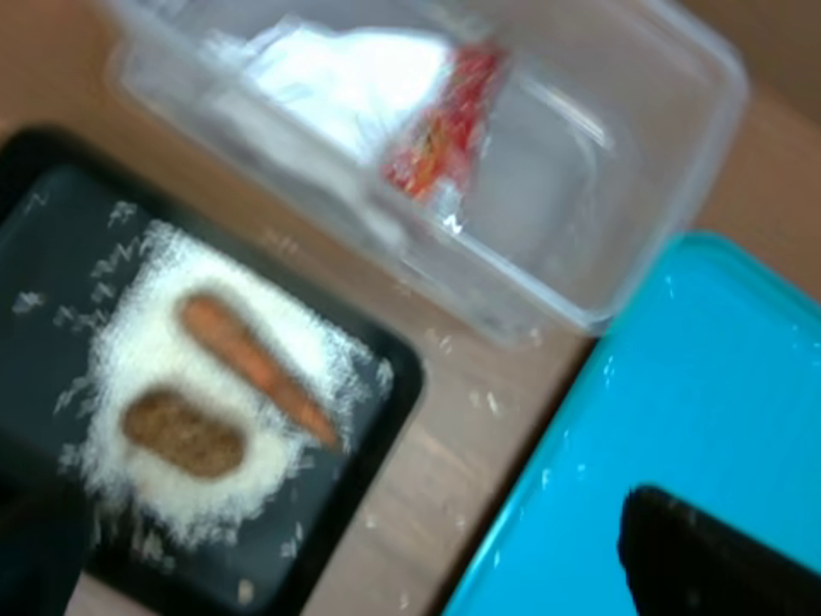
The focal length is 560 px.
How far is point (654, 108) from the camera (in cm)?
34.8
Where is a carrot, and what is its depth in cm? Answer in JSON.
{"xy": [216, 327], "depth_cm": 30.9}
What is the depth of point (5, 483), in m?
0.302
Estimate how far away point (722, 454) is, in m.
0.373
